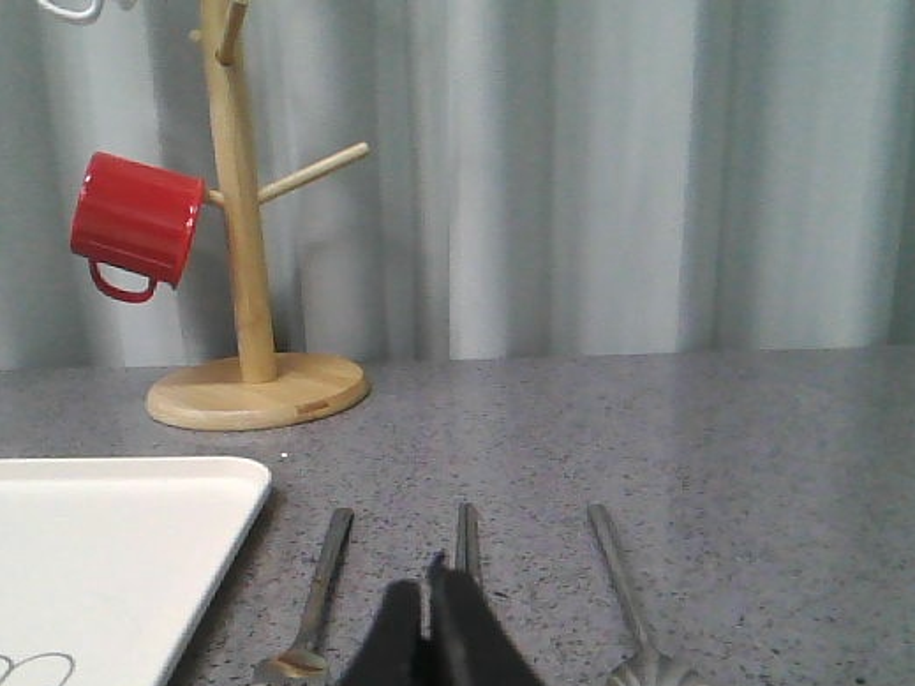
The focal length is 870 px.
Would the gripper still be short of the white plate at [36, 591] after advancing 0.3 m in the direction it points?
nope
Still short of the fork at [290, 683] after the jaws advance 0.26 m straight ahead?
nope
The fork at [290, 683] is the target. How far do I shift sideways and vertically to align, in metres?
0.042 m left, 0.101 m down
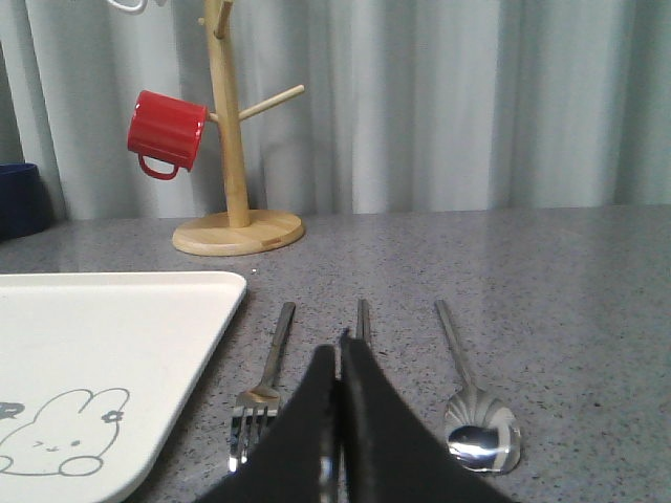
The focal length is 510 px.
Would the gripper still be short of the thin shiny metal handle at [444, 313] after advancing 0.2 m in the direction it points?
yep
Still short of the white plate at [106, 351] after the jaws advance 0.45 m straight ahead?
nope
The spoon at [483, 435] is the target. How far do I shift sideways and vertically to align, in metres?
0.070 m right, 0.107 m down
